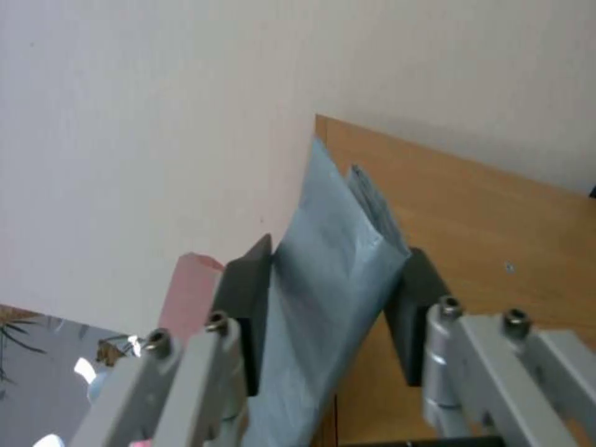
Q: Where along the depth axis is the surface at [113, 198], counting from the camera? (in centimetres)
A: Around 49.1 centimetres.
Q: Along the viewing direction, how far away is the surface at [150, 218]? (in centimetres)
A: Around 50.6 centimetres.
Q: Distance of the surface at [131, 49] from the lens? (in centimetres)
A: Around 39.7 centimetres.
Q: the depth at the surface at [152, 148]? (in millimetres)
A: Around 454 millimetres.
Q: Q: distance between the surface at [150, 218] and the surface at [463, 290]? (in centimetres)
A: Around 47.0 centimetres.
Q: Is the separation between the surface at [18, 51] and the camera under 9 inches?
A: No.
